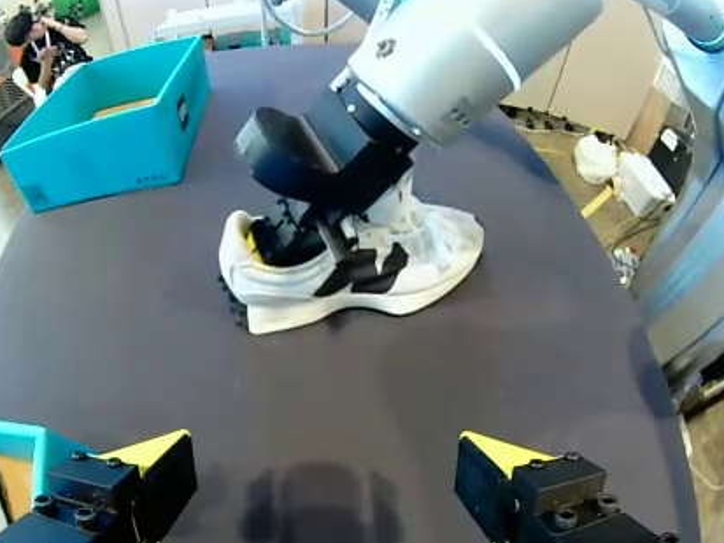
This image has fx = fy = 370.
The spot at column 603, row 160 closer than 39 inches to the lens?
No

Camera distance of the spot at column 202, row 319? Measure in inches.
In camera coordinates, the spot at column 202, row 319 has a depth of 14.5 inches.

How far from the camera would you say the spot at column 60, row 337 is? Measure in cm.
In this image, the depth of the spot at column 60, row 337 is roughly 33.0 centimetres.

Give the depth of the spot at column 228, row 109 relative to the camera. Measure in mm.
The spot at column 228, row 109 lies at roughly 655 millimetres from the camera.

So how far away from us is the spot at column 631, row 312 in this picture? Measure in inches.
The spot at column 631, row 312 appears at a camera distance of 17.0 inches.

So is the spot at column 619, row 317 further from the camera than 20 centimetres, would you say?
Yes

